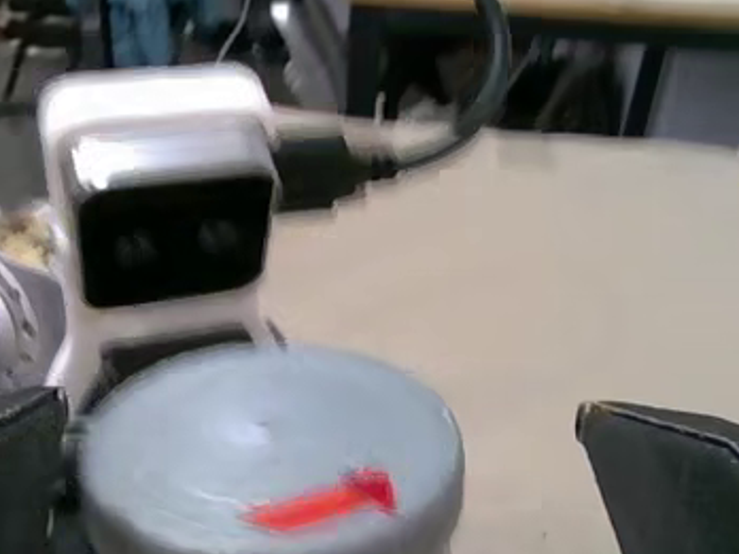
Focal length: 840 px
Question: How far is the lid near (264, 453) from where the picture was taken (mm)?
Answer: Around 103 millimeters.

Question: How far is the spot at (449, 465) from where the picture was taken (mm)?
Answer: Around 104 millimeters.

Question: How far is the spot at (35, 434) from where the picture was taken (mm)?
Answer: Around 85 millimeters.

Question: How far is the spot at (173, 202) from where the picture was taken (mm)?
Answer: Around 162 millimeters.

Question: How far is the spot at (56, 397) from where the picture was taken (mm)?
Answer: Around 98 millimeters.

